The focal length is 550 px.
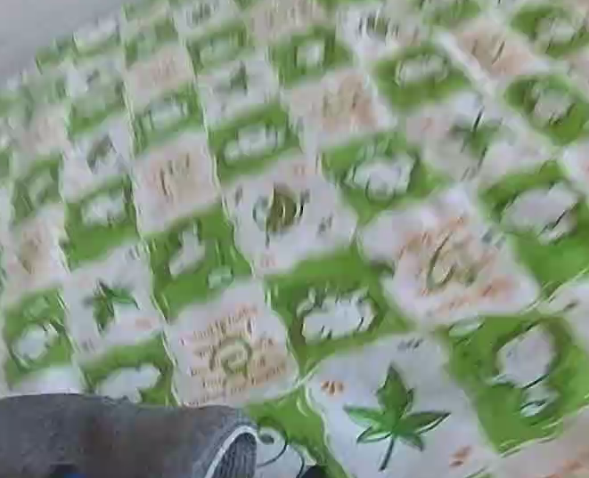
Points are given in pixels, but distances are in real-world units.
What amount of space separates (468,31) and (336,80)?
0.228 ft

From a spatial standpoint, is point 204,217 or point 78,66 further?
point 78,66

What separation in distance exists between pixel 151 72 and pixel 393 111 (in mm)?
149

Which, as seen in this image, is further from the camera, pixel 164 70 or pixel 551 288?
pixel 164 70

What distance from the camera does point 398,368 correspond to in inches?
5.96

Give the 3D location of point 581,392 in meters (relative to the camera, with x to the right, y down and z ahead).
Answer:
(0.078, 0.036, 0.127)

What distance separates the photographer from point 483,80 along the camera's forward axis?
0.21m

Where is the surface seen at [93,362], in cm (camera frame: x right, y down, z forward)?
(-7.4, 4.5, 18.8)

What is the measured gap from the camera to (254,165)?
221mm

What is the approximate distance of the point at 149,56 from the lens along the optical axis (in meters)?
0.31

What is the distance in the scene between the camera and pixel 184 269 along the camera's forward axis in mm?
200

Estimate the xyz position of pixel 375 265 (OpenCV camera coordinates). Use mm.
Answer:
(26, 8, 175)

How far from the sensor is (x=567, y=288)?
0.15 m

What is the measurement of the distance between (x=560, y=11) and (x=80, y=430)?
0.882ft

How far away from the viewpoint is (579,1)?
232mm

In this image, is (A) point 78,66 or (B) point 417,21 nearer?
(B) point 417,21

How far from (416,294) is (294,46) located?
0.16 metres

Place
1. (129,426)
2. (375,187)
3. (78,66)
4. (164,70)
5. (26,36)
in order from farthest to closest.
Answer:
(26,36)
(78,66)
(164,70)
(375,187)
(129,426)

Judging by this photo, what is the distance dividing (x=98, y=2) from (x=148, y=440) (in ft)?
1.36

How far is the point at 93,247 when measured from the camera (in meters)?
0.23

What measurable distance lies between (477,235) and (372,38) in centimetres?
12.7

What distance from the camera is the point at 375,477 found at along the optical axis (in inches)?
5.30

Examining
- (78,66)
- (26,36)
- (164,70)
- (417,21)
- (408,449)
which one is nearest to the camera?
(408,449)
